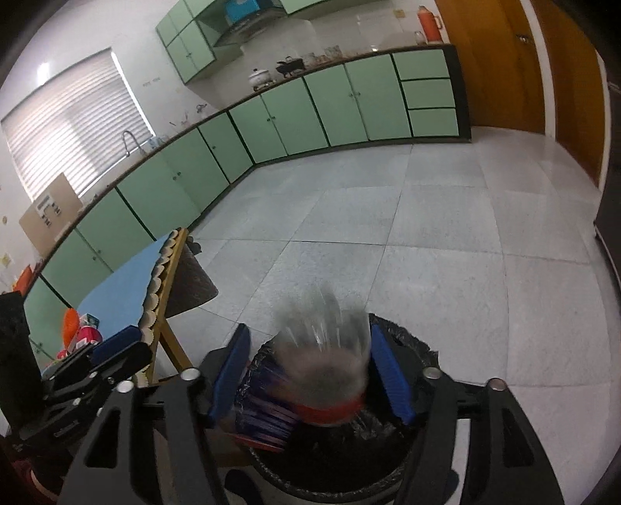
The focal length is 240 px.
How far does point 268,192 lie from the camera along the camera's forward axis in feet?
5.867

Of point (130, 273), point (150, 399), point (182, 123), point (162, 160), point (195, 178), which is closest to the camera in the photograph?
point (150, 399)

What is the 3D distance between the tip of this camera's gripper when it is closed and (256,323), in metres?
0.821

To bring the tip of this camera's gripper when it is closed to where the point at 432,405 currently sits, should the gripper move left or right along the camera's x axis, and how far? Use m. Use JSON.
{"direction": "right", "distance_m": 0.036}

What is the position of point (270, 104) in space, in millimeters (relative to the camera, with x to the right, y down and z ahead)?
(-366, -1437, 1765)

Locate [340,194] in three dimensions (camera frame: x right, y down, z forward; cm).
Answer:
(16.9, -42.0, 136.7)

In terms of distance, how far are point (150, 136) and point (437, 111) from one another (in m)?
2.624

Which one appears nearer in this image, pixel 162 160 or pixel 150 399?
pixel 150 399

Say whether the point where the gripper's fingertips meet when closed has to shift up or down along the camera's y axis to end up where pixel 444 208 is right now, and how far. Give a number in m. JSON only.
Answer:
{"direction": "up", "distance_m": 0.300}

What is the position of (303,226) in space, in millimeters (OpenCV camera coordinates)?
(-44, -205, 1262)

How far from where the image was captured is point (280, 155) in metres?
2.195

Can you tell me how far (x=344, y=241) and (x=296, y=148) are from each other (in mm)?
1440

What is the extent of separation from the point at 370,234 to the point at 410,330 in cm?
49.2

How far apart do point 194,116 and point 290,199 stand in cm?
183.2

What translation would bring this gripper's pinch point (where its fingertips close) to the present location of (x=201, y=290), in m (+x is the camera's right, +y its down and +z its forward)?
(-0.314, 0.036, 0.495)

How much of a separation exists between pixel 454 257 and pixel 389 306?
1.057ft

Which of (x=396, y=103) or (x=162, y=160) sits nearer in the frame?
(x=396, y=103)

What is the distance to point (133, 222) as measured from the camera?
141.3 centimetres

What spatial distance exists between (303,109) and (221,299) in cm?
164.4

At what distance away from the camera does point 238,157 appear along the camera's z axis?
2.224m

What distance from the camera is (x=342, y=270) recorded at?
0.940m

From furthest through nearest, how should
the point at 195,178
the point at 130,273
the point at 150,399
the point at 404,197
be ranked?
the point at 195,178, the point at 404,197, the point at 130,273, the point at 150,399

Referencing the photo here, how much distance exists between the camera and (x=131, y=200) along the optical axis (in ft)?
4.488

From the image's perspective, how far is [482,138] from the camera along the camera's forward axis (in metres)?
1.318

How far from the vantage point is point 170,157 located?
157.7 centimetres

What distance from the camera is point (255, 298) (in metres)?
1.003

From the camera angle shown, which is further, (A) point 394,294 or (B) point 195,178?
(B) point 195,178
